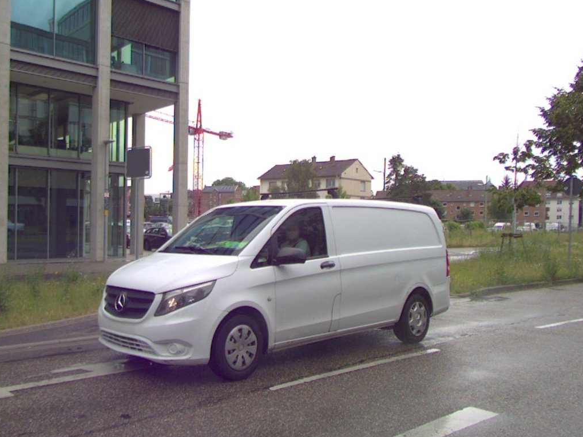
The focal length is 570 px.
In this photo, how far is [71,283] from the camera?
10562 millimetres

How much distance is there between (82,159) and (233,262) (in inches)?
752

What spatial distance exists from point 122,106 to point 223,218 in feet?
65.6

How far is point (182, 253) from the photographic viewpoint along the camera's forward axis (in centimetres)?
647

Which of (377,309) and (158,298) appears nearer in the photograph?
(158,298)

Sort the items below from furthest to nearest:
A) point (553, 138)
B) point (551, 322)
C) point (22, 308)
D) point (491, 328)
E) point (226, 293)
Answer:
point (553, 138) → point (551, 322) → point (491, 328) → point (22, 308) → point (226, 293)

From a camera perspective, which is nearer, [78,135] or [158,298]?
[158,298]

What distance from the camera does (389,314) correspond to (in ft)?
24.7

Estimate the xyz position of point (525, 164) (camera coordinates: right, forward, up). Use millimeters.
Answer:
(8263, 22230, 1864)

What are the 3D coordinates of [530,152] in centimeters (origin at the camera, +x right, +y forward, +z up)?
(851, 2246, 231)

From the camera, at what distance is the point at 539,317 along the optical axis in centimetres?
1042

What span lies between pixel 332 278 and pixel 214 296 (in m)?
1.67

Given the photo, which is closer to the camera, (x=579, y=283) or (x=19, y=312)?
(x=19, y=312)

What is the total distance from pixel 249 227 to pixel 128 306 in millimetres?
2372

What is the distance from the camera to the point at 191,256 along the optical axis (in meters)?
6.19

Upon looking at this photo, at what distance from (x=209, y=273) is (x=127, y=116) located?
20692mm

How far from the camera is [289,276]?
6.19m

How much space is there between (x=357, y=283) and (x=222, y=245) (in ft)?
5.46

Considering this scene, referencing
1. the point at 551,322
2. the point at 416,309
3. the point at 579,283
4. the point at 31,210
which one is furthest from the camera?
the point at 31,210

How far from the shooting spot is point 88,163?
23.0m

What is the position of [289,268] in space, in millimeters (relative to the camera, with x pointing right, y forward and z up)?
(-44, 6223, -520)

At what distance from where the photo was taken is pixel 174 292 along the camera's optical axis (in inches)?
219

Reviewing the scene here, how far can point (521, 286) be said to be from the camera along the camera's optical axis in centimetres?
1589
